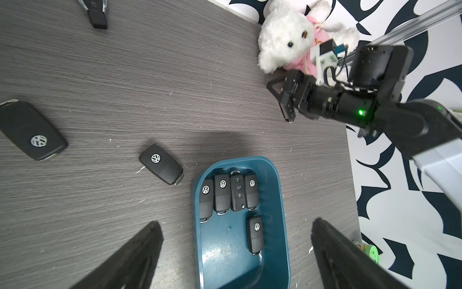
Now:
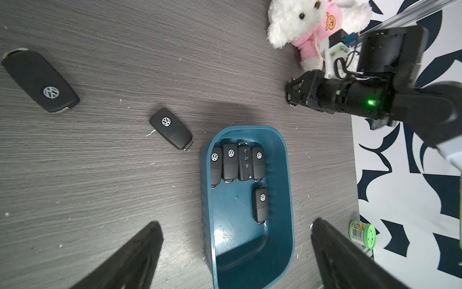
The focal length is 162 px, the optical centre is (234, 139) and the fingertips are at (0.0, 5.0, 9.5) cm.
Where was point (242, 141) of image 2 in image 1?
[235, 170]
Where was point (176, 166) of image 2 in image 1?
[166, 201]
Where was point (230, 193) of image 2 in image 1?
[223, 224]
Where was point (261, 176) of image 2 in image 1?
[255, 204]
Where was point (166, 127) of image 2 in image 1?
[156, 164]
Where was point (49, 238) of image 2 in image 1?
out of view
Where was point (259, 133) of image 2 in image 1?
[250, 162]
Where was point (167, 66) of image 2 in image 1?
[158, 101]
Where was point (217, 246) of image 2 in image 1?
[210, 282]
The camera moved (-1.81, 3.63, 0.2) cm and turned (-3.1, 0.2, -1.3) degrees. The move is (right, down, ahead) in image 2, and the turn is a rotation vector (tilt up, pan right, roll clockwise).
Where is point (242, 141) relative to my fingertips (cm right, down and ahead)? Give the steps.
In image 1: (235, 170)
Lens distortion: small, but non-square pixels can throw off triangulation
Depth ≈ 32.4 cm
Right of the camera = (x − centre x) × depth / focal length = (242 − 234) × 32.4 / 162 = 1.6 cm
Down from the camera = (y − centre y) × depth / focal length = (141 − 139) × 32.4 / 162 = 0.4 cm
Offset = (right, down, depth) − fingertips = (1.6, 0.4, 32.4) − (0.0, 5.0, 9.5) = (1.6, -4.6, 22.9) cm
Would the fingertips close on that exact spot? no
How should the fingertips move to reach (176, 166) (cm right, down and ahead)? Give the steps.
In image 1: (166, 201)
Lens distortion: small, but non-square pixels can throw off triangulation
Depth ≈ 26.4 cm
Right of the camera ≈ -9.5 cm
Down from the camera ≈ 4.1 cm
Offset = (right, down, depth) − fingertips = (-9.5, 4.1, 26.4) − (0.0, 5.0, 9.5) = (-9.5, -0.9, 16.9) cm
Would the fingertips close on that exact spot? no
